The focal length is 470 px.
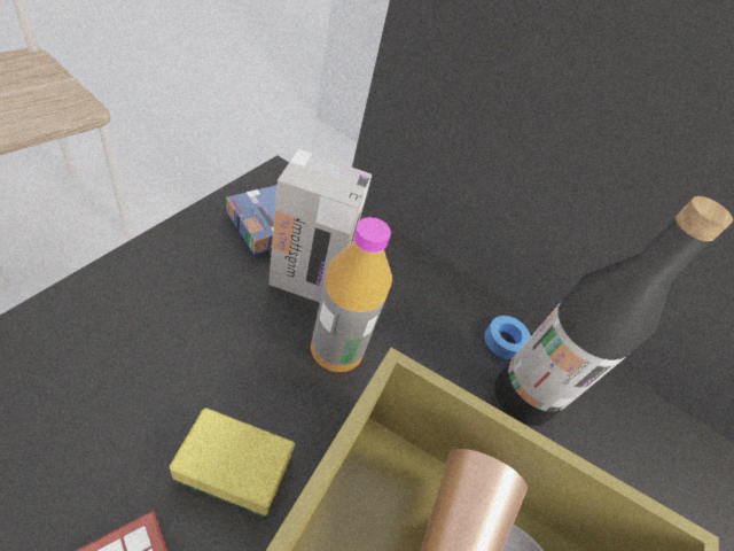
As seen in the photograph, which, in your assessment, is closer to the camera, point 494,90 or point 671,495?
point 671,495

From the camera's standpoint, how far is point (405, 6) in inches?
31.51

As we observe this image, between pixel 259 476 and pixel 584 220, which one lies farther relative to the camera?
pixel 584 220

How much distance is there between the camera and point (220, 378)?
0.502 metres

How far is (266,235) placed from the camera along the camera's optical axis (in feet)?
2.002

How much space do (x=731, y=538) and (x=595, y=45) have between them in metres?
0.639

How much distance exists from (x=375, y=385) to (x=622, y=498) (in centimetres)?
22.1

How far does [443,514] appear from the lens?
372mm

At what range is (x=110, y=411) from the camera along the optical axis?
45.7cm

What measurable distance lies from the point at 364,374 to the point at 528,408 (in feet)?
0.606

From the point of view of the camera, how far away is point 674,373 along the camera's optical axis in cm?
90.0

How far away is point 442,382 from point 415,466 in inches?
4.79

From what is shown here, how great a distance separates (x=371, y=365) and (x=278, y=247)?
17.4 cm

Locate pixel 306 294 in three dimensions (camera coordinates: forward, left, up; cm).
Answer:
(58.8, 7.5, -2.4)

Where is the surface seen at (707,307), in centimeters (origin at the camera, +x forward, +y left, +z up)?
(79.6, -57.3, -5.3)

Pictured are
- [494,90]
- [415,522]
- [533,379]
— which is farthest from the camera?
[494,90]

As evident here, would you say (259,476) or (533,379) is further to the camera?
(533,379)

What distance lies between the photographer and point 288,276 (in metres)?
0.572

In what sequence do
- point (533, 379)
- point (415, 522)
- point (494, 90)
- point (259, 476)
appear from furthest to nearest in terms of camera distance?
point (494, 90) > point (533, 379) > point (415, 522) > point (259, 476)

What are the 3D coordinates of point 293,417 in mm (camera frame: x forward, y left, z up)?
(491, 77, -147)

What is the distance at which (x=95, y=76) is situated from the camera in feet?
7.093

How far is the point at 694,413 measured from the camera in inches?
36.44

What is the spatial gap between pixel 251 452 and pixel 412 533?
0.168 meters
